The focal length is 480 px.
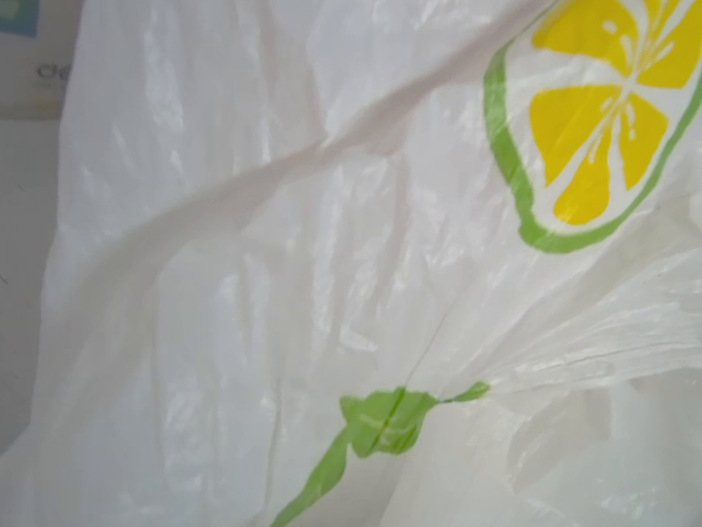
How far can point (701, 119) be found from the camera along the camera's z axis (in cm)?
9.5

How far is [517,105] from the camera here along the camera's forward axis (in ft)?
0.288

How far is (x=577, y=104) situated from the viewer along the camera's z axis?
0.291 ft

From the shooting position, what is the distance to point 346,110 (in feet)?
0.289

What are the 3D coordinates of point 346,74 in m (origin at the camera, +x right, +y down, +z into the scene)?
(0.000, -0.030, 0.087)

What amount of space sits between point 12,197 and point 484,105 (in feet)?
0.583

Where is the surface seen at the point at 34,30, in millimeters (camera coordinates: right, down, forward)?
(-96, -66, 166)

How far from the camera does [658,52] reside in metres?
0.088

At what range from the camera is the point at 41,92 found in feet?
0.612

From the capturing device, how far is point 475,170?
0.300 ft

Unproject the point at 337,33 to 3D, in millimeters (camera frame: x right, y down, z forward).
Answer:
(-1, -36, 87)

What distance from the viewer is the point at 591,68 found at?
0.287 ft

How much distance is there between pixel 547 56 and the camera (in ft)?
0.284
